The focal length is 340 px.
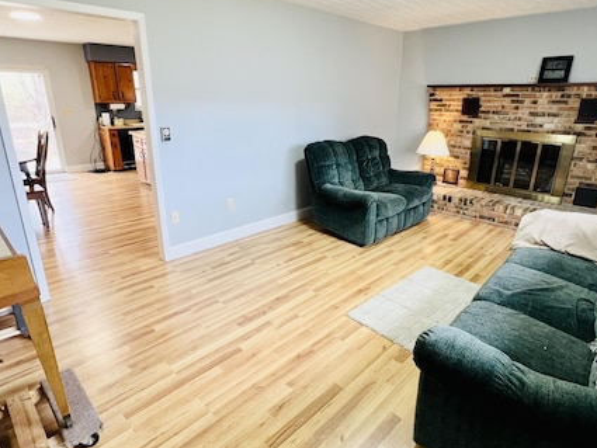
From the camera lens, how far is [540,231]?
2.51 metres

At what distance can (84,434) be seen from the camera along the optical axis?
1559 mm

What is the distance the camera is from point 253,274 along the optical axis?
2.97m

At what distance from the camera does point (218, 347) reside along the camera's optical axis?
212 centimetres

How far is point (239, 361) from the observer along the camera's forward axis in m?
2.01

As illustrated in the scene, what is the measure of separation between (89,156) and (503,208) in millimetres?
7434

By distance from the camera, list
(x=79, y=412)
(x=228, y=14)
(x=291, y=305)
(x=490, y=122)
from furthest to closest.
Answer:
1. (x=490, y=122)
2. (x=228, y=14)
3. (x=291, y=305)
4. (x=79, y=412)

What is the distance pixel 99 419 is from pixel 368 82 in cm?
451

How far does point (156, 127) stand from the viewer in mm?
2855

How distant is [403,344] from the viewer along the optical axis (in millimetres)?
2131

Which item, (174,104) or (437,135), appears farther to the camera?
(437,135)

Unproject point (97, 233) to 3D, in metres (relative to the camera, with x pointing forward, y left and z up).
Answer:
(3.83, 2.20, -0.10)

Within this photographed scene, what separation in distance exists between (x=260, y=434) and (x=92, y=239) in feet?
9.87

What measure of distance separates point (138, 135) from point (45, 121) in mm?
2219

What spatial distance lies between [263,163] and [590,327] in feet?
9.73

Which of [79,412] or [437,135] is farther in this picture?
[437,135]

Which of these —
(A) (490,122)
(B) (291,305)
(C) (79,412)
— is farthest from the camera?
(A) (490,122)

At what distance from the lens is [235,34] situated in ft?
10.3

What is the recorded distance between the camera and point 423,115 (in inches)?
197

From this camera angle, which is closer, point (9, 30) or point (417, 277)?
point (417, 277)

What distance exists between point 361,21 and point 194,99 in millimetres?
2518

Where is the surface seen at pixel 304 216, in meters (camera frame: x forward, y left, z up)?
(4.32, -0.08, 0.10)

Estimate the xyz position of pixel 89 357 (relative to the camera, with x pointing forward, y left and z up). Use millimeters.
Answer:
(2032, 1205, -766)
